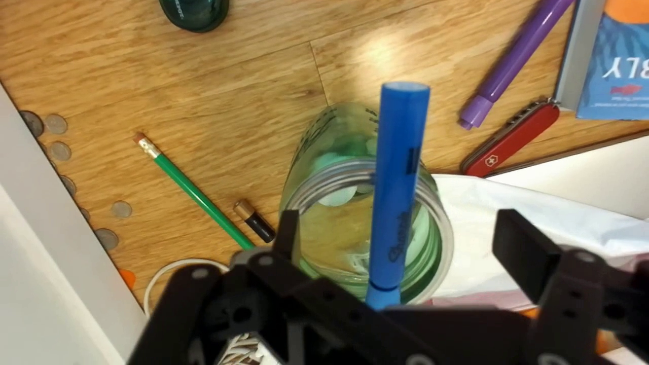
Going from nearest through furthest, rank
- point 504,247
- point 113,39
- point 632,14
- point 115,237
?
point 504,247
point 632,14
point 113,39
point 115,237

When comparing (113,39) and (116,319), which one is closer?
(113,39)

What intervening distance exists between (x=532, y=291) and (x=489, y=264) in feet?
0.79

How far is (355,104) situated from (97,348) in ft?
1.12

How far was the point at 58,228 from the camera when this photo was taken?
338mm

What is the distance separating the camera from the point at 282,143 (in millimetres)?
333

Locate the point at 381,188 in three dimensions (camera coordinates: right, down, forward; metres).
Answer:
(0.022, 0.001, 0.155)

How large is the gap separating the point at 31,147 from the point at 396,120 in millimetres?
344

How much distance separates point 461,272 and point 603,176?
5.94 inches

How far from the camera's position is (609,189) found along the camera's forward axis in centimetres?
33.4

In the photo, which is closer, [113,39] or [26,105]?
[113,39]

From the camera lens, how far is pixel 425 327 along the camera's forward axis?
0.294ft

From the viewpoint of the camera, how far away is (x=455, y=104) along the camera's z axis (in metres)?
0.32

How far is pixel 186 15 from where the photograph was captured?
275 millimetres

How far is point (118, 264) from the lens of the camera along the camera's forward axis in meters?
0.39

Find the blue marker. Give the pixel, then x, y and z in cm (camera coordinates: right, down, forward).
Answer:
(398, 192), at (2.9, 0.3, 15.2)

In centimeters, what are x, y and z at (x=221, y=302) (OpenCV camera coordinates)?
(-3.1, 3.5, 10.9)

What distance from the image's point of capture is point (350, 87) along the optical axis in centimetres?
31.4
